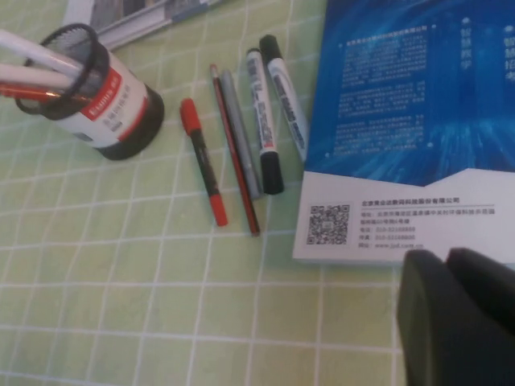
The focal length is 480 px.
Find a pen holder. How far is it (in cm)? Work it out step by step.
Pixel: (108, 108)
Edge pixels: (73, 133), (115, 58)
Size in pixels = sqrt((115 - 73)^2 + (133 - 58)^2) = 86 px
True size ≈ 7.7 cm
Depth = focal length * true size / size in pixels = 480 * 7.7 / 86 = 43.0 cm
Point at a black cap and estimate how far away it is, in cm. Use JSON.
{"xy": [269, 44], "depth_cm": 42.4}
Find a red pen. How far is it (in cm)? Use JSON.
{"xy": [188, 112], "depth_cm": 44.4}
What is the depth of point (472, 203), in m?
0.275
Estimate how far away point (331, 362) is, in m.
0.306
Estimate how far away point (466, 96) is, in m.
0.303
